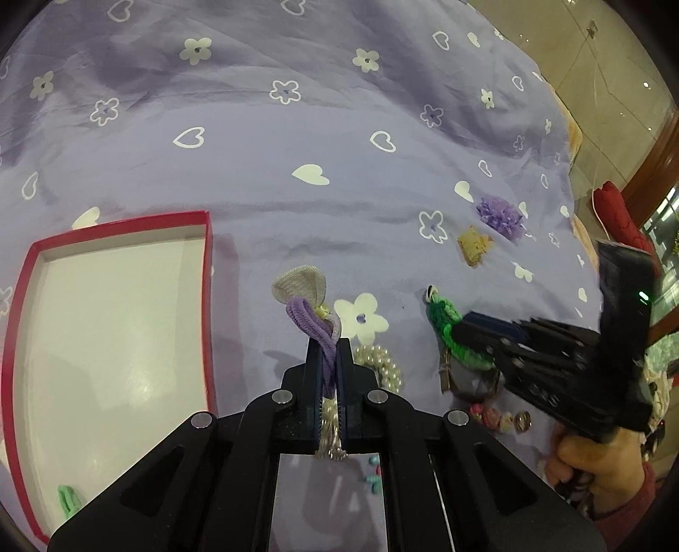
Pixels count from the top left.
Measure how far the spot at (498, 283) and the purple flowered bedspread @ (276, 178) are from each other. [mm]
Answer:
Best guess: 266 mm.
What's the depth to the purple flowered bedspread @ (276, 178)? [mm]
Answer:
It's roughly 237 mm from the lens.
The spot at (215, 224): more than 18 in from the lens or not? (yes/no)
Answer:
No
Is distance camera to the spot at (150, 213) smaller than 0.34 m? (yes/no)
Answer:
Yes
